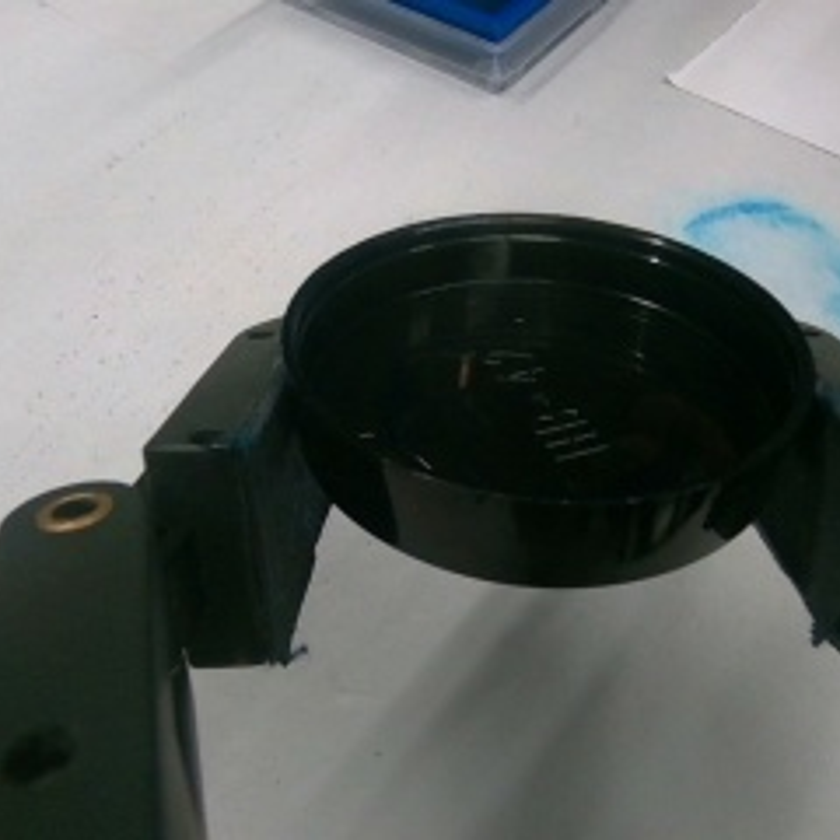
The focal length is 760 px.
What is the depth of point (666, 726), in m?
0.121
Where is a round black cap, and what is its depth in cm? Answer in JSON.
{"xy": [544, 393], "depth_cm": 10.0}
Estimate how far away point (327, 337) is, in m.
0.098
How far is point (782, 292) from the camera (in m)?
0.165
